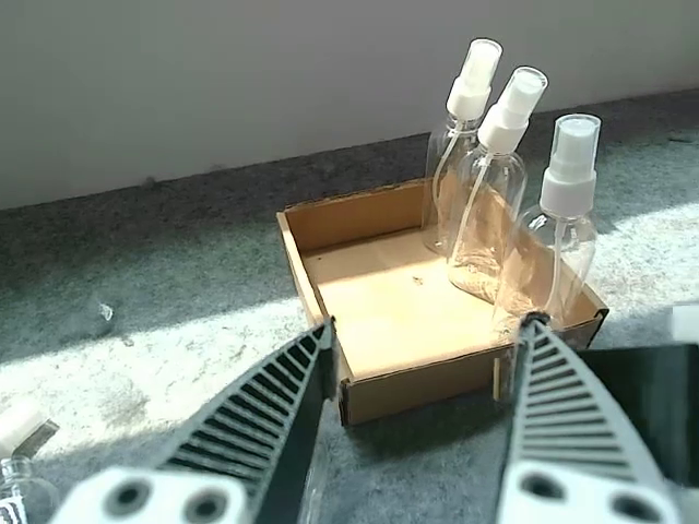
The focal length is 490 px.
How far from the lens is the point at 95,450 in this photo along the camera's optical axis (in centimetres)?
26.0

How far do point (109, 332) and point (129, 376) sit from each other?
1.65 inches

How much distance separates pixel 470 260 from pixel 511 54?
27.1 cm

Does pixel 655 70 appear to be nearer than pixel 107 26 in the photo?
No

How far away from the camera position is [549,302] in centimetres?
26.9

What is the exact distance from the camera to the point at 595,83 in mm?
552

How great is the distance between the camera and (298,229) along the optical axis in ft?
1.18

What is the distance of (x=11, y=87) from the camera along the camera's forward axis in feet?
1.21

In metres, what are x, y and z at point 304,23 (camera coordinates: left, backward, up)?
(0.037, -0.410, 0.197)

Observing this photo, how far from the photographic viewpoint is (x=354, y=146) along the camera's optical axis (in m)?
0.49

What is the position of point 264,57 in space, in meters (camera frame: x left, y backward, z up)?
(0.071, -0.417, 0.172)

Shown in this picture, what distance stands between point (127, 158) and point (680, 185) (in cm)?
47.9

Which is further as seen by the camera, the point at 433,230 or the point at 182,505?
the point at 433,230

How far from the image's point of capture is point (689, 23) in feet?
1.77

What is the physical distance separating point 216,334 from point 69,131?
0.23 meters

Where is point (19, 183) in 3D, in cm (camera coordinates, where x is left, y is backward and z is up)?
(27.9, -41.7, 6.6)

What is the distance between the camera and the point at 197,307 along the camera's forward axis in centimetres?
33.4

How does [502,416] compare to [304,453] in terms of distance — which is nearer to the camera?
[304,453]

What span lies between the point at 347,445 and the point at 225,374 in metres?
0.09

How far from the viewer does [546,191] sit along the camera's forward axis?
0.23 m

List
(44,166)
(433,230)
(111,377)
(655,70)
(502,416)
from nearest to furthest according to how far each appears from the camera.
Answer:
(502,416) → (111,377) → (433,230) → (44,166) → (655,70)

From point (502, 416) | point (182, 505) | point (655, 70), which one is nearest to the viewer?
point (182, 505)

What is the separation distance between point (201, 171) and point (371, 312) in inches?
9.42
